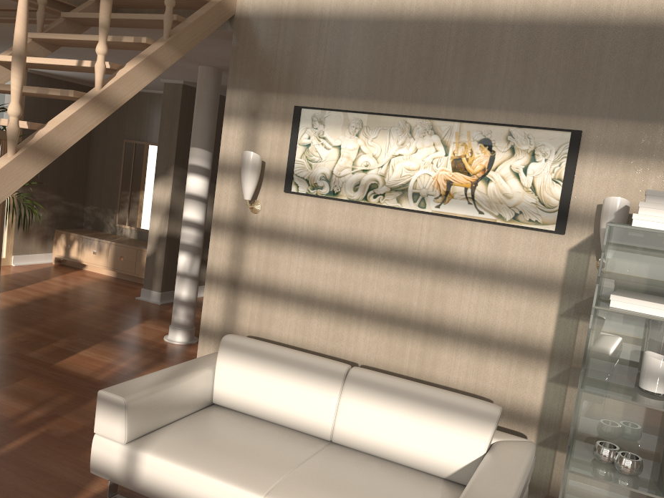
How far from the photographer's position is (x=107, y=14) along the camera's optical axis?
288 cm

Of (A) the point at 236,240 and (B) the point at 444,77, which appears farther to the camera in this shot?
(A) the point at 236,240

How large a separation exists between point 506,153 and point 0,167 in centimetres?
224

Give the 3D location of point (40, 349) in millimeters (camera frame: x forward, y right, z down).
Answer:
(4977, -2263, 781)

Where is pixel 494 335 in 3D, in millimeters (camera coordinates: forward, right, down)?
(3153, 808, 429)

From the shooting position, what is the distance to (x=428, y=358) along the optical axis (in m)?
3.31

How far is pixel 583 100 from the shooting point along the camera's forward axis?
2920 millimetres

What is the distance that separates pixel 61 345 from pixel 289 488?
10.7 ft

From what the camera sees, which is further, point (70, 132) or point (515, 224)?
point (515, 224)

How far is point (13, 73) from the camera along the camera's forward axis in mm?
2542

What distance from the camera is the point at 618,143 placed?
2.86 m

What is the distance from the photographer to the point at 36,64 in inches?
129

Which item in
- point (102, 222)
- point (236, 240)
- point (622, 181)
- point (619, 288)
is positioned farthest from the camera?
point (102, 222)

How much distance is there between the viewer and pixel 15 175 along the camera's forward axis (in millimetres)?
2599

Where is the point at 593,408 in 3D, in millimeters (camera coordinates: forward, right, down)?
(2711, 1118, 681)

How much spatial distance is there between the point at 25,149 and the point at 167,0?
1137 millimetres

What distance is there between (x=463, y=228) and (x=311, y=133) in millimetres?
999

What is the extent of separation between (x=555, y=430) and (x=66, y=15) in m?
3.51

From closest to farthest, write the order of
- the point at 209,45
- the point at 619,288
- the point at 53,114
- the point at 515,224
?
the point at 619,288 → the point at 515,224 → the point at 209,45 → the point at 53,114

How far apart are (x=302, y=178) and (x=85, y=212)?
20.3 feet

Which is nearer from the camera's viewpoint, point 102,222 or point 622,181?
point 622,181

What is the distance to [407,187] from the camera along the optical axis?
3293mm

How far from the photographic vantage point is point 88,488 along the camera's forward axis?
10.1 ft
